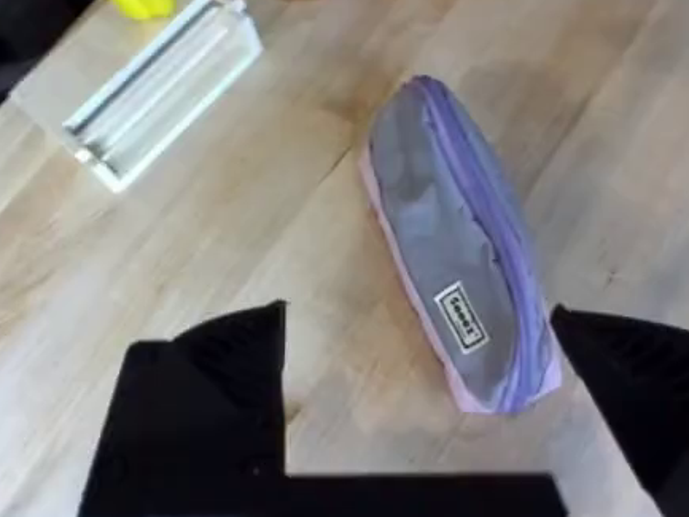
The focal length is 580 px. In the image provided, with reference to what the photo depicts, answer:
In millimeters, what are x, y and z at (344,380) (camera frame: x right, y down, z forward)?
(0, 84, 397)

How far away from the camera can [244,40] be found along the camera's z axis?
19.62 inches

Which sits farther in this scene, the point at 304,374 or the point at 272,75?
the point at 272,75

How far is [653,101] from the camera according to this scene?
442 millimetres

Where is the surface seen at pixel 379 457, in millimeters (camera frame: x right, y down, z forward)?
(22, 130, 380)

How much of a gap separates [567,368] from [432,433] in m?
0.096

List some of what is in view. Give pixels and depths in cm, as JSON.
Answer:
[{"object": "small label", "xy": [463, 317], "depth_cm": 36.7}]

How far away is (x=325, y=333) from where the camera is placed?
1.339 ft

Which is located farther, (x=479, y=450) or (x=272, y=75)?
(x=272, y=75)

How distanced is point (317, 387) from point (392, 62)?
264 millimetres

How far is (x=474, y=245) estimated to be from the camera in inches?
14.36

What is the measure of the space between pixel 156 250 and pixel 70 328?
0.089 m

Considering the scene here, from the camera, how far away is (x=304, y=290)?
0.420 meters

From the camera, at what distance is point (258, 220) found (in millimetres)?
442

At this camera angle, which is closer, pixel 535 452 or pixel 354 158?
pixel 535 452

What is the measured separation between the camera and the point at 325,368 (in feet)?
1.314

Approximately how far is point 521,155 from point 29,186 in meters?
0.399

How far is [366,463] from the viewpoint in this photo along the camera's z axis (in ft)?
1.245
